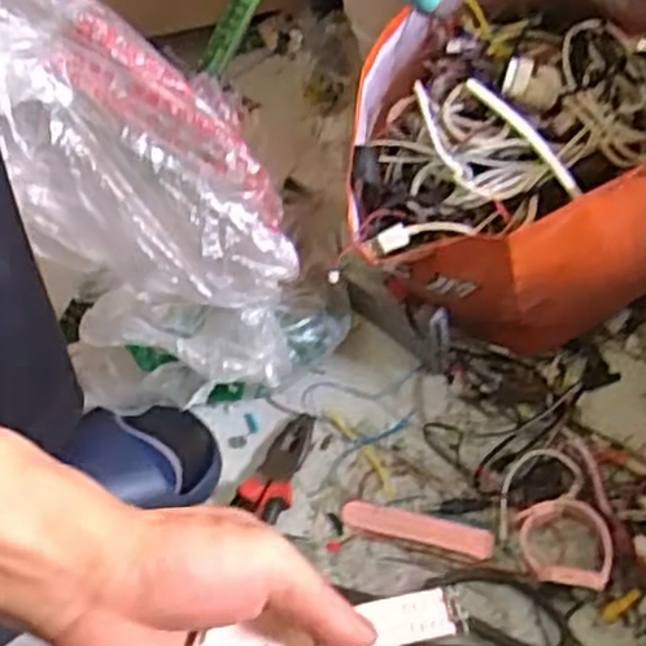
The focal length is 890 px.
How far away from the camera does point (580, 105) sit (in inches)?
26.06

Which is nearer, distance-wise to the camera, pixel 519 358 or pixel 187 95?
pixel 187 95

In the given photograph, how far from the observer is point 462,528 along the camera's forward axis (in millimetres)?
694

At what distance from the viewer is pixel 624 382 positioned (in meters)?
0.764

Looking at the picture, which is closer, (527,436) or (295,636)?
(295,636)

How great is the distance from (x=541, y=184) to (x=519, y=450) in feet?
0.707

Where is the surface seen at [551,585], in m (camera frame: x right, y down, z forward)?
(0.172, 0.198, 0.665)

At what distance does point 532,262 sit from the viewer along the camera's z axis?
1.959ft

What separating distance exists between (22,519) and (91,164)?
27.1cm

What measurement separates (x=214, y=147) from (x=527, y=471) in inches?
13.92

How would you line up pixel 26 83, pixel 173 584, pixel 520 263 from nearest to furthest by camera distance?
pixel 173 584 → pixel 26 83 → pixel 520 263

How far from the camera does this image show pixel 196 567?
33.2 centimetres

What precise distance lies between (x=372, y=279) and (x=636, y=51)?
0.882 feet

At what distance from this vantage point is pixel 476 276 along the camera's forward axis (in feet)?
2.013

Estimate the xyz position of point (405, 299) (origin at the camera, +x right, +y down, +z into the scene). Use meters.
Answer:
(0.065, -0.018, 0.710)

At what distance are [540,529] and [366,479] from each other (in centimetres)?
14.3

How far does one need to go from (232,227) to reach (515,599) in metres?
0.358

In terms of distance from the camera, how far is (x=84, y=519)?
32.6 cm

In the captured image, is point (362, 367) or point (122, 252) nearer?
point (122, 252)

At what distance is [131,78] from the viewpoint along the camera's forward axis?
57.1 centimetres

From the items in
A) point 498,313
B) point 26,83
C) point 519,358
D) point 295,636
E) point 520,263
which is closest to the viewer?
point 295,636

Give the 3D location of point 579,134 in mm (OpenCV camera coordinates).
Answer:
(184, -135, 656)

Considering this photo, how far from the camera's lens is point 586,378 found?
29.85 inches
